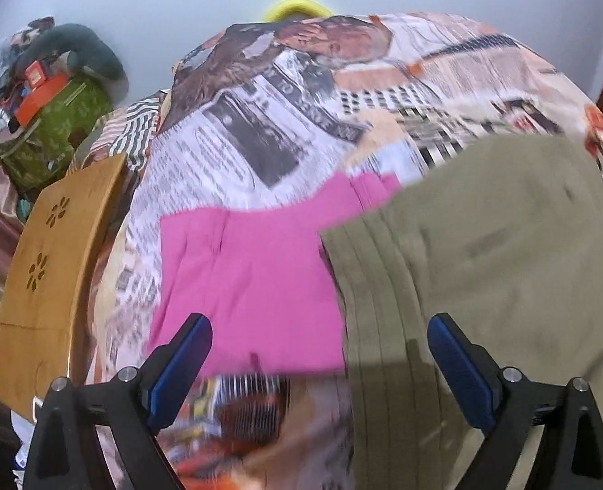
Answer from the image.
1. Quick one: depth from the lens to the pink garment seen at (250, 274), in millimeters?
241 mm.
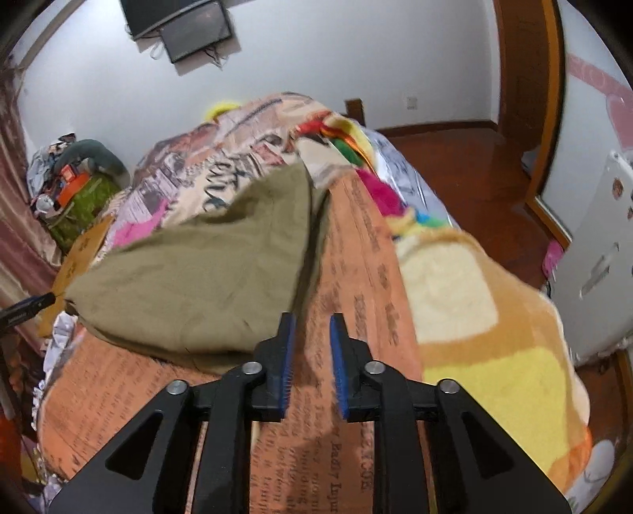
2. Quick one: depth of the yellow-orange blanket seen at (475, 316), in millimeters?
169 mm.
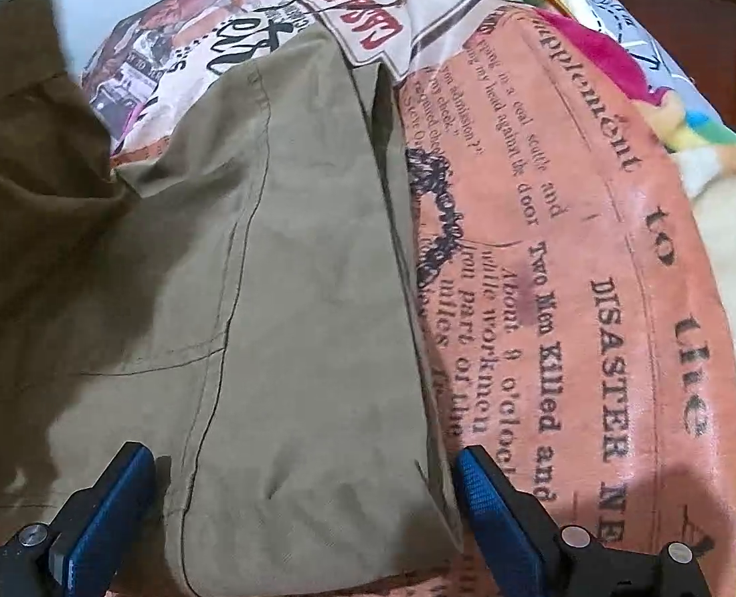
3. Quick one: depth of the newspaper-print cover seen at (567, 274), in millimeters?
144 mm.
